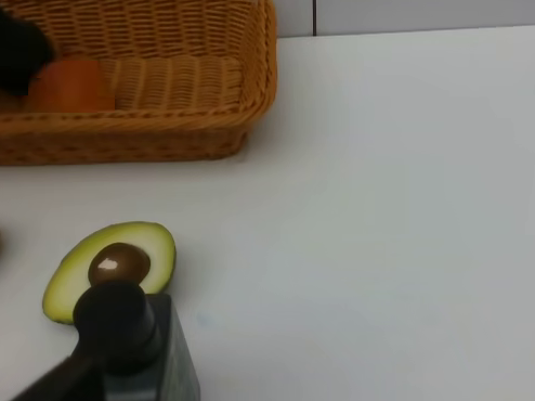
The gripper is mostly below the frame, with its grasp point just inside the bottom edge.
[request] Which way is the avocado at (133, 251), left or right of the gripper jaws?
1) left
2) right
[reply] 1) left
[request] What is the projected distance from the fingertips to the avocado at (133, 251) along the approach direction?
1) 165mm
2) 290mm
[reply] 2) 290mm
